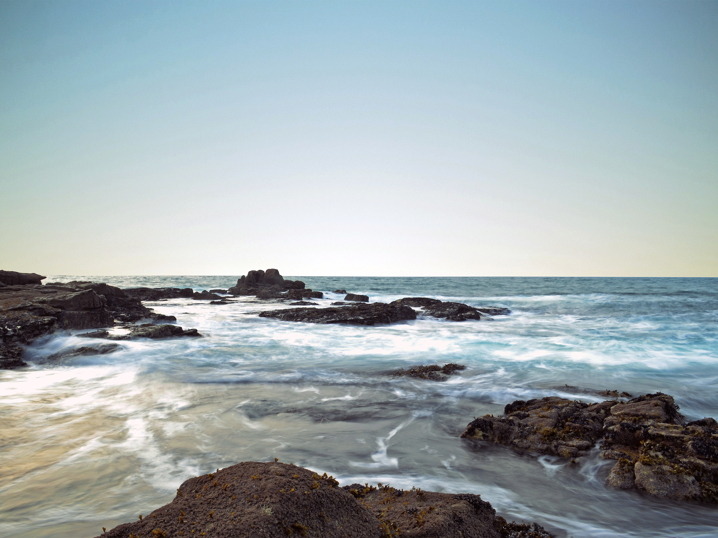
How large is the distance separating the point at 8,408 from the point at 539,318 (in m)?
26.3

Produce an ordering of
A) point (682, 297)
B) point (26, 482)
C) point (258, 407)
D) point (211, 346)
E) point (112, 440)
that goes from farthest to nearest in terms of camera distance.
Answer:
point (682, 297), point (211, 346), point (258, 407), point (112, 440), point (26, 482)

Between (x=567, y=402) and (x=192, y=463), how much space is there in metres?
6.62

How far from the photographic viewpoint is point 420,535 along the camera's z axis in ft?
10.2

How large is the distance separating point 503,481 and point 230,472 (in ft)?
12.4

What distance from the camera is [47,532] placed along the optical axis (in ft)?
14.0

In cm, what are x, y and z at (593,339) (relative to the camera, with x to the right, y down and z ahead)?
(990, 300, 1795)

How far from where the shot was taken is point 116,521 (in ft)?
14.6

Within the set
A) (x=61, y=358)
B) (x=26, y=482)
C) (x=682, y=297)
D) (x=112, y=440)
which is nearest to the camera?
(x=26, y=482)

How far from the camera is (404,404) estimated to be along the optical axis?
8.99m

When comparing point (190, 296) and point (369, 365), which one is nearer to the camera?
point (369, 365)

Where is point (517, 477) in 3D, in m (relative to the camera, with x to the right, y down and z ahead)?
(2.10, 2.79, 5.61)

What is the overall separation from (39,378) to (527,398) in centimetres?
1237

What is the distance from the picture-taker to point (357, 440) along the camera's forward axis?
692cm

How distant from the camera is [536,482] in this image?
5.53m

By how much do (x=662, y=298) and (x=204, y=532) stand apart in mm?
48744

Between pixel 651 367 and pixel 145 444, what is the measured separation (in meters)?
14.0

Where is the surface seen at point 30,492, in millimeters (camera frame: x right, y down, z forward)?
(-4184, 2856, 5051)

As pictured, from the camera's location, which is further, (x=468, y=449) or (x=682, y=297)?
(x=682, y=297)

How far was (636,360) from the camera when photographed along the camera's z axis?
14.0 m

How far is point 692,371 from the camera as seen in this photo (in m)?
12.7

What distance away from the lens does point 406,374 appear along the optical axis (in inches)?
458

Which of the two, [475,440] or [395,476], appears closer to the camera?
[395,476]
